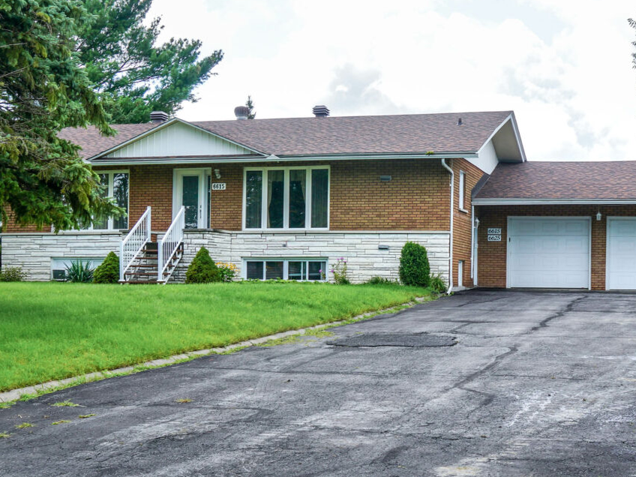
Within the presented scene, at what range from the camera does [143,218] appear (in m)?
24.9

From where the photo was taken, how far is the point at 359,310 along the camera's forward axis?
17461 millimetres

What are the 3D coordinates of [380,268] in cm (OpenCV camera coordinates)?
(165, 79, 2365)

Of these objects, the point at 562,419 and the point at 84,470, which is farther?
the point at 562,419

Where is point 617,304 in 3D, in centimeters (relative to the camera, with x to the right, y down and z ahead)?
(639, 139, 1918)

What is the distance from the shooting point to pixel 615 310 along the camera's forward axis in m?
17.7

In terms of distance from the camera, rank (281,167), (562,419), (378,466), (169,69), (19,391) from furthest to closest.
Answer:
1. (169,69)
2. (281,167)
3. (19,391)
4. (562,419)
5. (378,466)

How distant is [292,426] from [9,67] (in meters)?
6.84

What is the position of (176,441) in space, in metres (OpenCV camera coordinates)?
(-1.06, 1.52, 6.85)

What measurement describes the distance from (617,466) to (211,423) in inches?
128

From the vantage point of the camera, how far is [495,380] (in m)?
9.45

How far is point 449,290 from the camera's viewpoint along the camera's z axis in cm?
2333

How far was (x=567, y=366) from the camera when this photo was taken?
34.2 ft

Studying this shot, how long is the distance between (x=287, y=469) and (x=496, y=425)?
2.10 m

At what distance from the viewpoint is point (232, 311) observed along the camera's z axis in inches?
592

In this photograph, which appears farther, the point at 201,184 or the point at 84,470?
the point at 201,184

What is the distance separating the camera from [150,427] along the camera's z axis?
7.39 metres

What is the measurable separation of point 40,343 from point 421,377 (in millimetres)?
4693

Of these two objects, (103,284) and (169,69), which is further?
(169,69)

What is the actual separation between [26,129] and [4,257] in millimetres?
16819

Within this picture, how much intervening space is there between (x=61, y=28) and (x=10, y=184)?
215 centimetres

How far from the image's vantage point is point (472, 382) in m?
9.39

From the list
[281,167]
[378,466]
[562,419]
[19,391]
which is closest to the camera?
[378,466]
